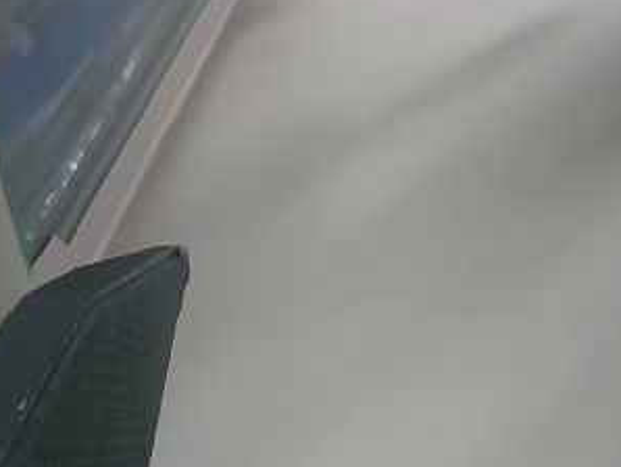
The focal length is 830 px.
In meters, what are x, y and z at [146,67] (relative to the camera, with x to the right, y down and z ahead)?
(-0.056, -0.057, 0.291)

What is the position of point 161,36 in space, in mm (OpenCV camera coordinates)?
(-52, -70, 298)

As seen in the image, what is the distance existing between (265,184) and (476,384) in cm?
11.5

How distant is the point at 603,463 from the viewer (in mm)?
262

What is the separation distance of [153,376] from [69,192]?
168mm

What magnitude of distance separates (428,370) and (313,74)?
0.155 metres

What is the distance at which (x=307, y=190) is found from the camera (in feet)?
1.084

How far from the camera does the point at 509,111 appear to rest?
36.6 centimetres

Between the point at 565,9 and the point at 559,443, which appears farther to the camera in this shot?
the point at 565,9

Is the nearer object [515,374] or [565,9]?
[515,374]

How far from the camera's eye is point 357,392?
0.906 feet

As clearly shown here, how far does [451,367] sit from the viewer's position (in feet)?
0.930

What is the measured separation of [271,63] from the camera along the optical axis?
0.376m

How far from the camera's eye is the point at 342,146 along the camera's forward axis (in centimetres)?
34.7

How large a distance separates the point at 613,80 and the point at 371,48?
118mm

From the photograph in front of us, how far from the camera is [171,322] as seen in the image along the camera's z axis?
0.328 ft

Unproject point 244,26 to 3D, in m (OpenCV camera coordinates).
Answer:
(-0.030, -0.098, 0.391)

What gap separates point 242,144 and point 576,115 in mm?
151

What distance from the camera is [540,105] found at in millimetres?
368

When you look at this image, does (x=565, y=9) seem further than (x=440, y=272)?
Yes

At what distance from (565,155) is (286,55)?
13.4 cm
